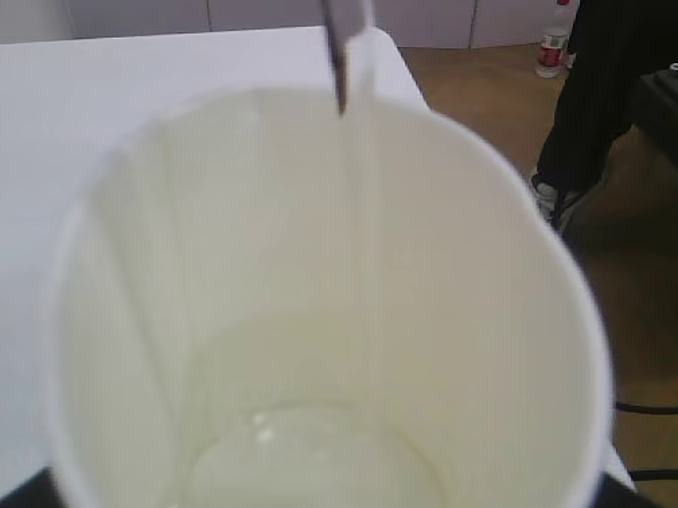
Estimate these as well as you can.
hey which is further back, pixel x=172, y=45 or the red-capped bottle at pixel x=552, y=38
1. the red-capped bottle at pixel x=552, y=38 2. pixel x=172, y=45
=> 1. the red-capped bottle at pixel x=552, y=38
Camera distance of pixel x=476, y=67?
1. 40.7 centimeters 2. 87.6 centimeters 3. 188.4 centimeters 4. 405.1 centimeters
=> 3. 188.4 centimeters
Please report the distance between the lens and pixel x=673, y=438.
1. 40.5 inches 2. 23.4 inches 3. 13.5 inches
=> 1. 40.5 inches
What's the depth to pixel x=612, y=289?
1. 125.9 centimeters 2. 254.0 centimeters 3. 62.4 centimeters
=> 1. 125.9 centimeters
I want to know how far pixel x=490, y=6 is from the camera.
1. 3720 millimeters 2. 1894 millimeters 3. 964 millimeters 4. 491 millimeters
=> 2. 1894 millimeters
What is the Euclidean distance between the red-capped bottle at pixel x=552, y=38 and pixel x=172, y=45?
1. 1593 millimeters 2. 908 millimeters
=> 1. 1593 millimeters
